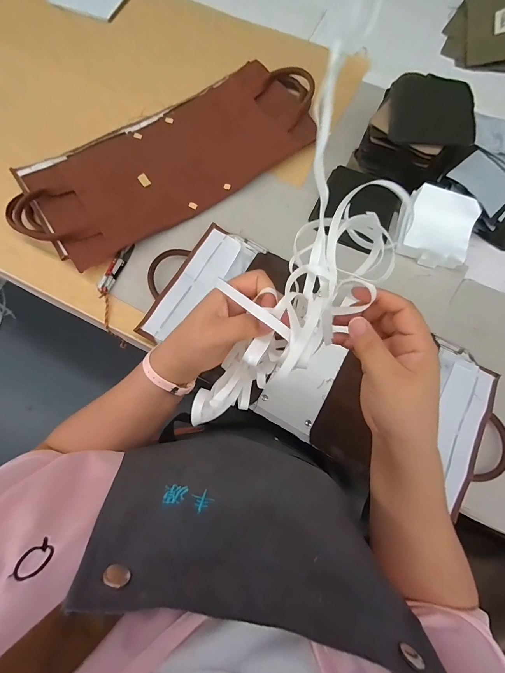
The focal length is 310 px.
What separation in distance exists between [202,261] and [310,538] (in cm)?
42.6

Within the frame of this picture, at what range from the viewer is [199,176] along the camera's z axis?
59.2 centimetres

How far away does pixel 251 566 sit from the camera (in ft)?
0.66

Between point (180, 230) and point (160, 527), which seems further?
point (180, 230)

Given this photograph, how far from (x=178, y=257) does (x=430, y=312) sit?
439 millimetres

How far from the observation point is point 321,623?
176 millimetres

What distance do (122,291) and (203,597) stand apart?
455 mm

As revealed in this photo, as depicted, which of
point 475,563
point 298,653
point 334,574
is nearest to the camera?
point 298,653

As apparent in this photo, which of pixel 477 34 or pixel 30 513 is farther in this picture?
pixel 477 34

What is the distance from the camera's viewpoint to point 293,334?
0.797 feet

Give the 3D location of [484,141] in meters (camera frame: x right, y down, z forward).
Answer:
(0.446, -0.375, 0.599)

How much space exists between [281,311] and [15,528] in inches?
8.79

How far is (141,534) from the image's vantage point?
7.84 inches

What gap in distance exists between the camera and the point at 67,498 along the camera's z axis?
0.700 ft

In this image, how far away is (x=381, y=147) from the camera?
1.814ft

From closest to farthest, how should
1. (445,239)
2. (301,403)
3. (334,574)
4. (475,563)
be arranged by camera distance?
(334,574) < (301,403) < (445,239) < (475,563)

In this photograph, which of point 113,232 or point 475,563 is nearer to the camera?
point 113,232

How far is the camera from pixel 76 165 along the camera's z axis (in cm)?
58.2

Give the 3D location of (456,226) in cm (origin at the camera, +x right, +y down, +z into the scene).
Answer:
(34.8, -18.8, 53.0)

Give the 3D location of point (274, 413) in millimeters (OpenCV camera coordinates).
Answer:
(34, 115, 468)

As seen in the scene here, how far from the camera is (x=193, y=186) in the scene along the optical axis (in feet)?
1.92

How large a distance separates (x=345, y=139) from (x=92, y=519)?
72.6 centimetres

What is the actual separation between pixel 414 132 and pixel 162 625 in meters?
0.68
